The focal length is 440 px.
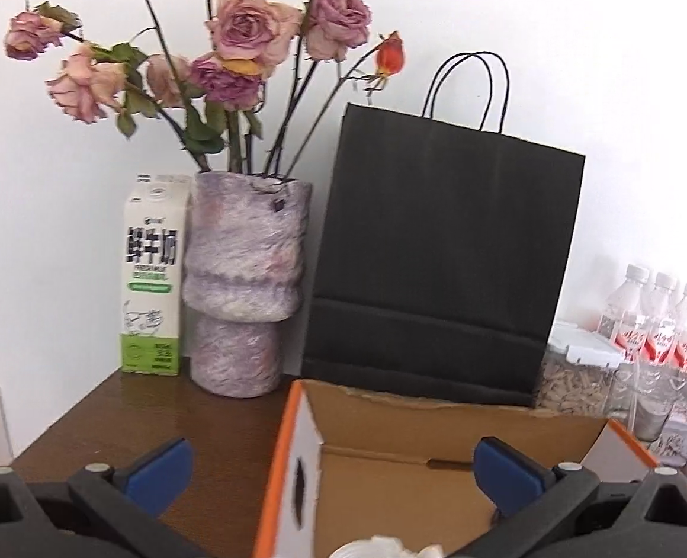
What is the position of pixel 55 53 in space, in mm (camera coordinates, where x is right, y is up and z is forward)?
(-426, 357, 500)

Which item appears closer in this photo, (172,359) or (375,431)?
(375,431)

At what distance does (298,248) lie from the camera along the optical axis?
1.500ft

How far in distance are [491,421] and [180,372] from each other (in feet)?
1.162

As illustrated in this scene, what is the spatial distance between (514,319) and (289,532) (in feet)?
1.019

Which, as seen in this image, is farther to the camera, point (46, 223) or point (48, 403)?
point (48, 403)

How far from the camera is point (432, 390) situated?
0.448 m

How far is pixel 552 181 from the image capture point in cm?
40.0

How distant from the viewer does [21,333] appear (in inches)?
23.02

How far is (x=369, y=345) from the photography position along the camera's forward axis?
1.462ft

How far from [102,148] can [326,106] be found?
31.0cm

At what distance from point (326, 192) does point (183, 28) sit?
11.78 inches

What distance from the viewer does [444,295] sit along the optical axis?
434 millimetres

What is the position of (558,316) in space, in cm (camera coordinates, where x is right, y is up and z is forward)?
(28.8, -4.4, 54.3)

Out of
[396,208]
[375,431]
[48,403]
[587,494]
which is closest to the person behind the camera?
[587,494]

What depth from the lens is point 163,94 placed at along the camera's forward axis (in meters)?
0.423

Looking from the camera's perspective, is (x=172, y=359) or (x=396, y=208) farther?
(x=172, y=359)

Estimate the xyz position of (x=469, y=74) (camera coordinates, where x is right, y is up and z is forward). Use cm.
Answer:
(15.4, 25.5, 49.0)

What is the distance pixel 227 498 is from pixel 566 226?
1.302 feet

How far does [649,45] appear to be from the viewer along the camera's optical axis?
1.504ft

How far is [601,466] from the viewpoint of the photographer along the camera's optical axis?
0.362 metres

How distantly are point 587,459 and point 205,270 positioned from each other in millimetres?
441

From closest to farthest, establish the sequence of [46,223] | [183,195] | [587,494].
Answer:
1. [587,494]
2. [183,195]
3. [46,223]
